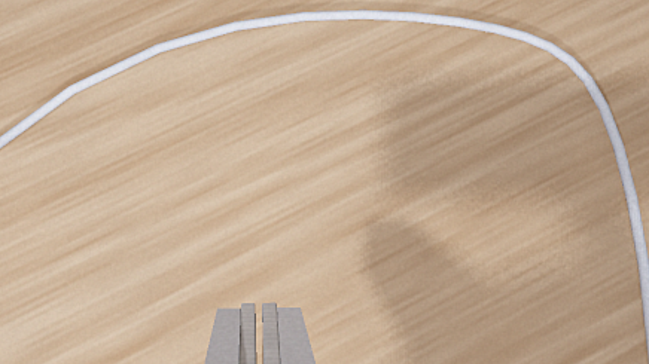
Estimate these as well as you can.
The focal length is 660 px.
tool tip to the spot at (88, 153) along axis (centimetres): 15.4
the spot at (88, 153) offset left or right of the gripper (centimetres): 6.3 to the left
